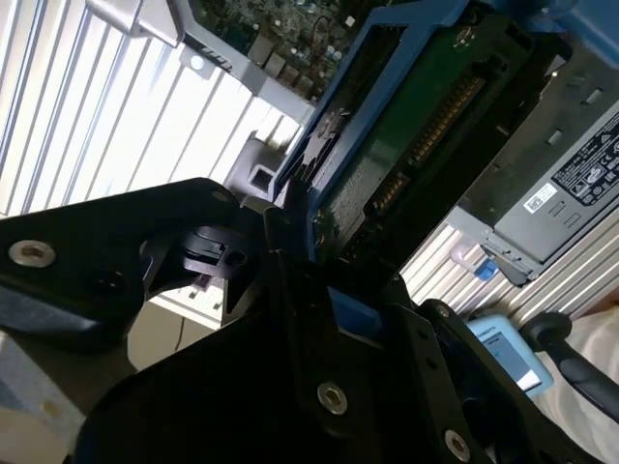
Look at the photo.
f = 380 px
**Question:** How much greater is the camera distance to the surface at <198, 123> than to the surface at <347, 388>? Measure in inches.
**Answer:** 15

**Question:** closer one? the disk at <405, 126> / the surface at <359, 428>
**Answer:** surface at <359, 428>

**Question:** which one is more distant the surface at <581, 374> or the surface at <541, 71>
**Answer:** surface at <581, 374>

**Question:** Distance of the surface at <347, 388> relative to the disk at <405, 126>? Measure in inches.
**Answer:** 3

